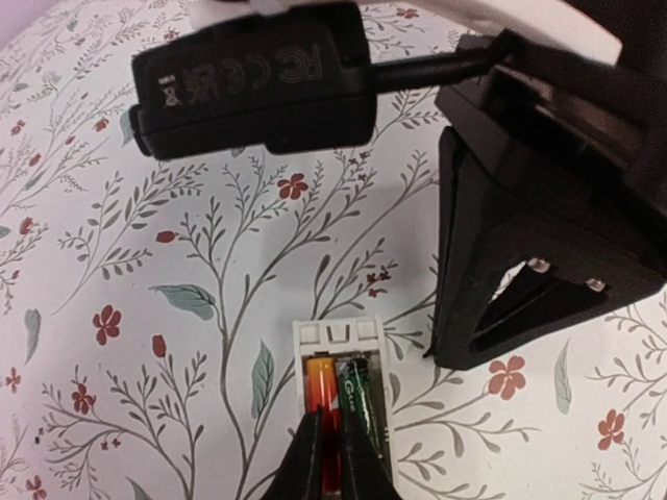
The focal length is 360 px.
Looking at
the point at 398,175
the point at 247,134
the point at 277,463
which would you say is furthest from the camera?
the point at 398,175

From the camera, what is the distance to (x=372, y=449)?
7.1 cm

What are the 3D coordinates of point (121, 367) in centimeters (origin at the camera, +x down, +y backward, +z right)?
(5.1, -12.5, -8.7)

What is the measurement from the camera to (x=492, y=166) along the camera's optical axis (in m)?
0.063

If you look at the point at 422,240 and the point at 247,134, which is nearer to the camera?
the point at 247,134

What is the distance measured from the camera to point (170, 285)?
5.50 inches

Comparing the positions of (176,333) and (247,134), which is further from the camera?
(176,333)

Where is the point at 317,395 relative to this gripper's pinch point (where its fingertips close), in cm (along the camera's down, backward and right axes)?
(-0.6, -0.8, -0.4)

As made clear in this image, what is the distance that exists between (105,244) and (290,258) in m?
0.092

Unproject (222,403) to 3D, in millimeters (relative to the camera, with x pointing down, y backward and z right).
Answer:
(59, -120, -40)

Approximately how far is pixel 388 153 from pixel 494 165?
0.359 feet

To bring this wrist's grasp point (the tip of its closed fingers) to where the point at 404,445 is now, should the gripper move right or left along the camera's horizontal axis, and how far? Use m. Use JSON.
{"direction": "right", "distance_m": 0.027}

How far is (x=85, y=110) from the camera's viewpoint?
19.1 centimetres

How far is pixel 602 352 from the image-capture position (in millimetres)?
123

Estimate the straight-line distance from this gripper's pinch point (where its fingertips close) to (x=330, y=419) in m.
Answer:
0.004

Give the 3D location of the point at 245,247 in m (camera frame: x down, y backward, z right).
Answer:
(0.001, -0.147, -0.036)

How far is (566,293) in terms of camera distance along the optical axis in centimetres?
9.2

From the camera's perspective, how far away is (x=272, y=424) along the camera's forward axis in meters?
0.117

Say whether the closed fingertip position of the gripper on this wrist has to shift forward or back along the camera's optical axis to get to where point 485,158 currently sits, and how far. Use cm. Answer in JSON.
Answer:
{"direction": "back", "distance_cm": 2.8}

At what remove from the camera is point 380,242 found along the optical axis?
5.79 inches

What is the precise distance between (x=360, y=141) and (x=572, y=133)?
0.042m

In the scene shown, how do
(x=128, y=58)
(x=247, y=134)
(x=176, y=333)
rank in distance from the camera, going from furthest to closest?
(x=128, y=58)
(x=176, y=333)
(x=247, y=134)

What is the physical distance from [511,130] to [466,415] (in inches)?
4.09

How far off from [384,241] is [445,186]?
0.055 m

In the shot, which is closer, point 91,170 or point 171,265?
point 171,265

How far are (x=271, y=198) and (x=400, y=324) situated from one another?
0.078 meters

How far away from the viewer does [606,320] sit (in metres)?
0.130
